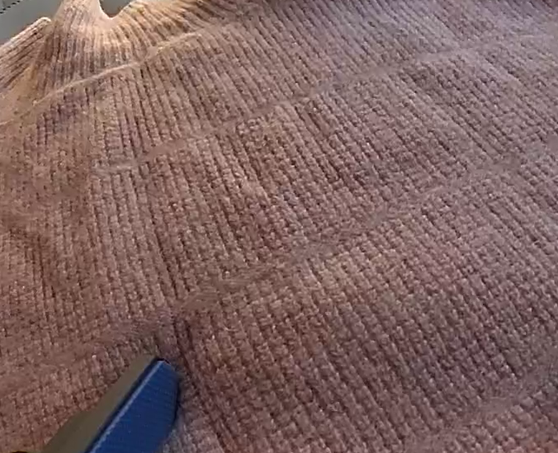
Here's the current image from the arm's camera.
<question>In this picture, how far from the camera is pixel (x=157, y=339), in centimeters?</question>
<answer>13.2 cm</answer>
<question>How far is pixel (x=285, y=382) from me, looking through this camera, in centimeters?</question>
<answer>11.8 cm</answer>
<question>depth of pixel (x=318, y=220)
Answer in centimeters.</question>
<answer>14.6 cm</answer>
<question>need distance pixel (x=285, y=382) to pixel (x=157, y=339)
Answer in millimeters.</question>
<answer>38 mm</answer>
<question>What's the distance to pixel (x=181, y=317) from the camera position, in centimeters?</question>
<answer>13.5 cm</answer>
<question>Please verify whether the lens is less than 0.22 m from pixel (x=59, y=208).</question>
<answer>Yes</answer>
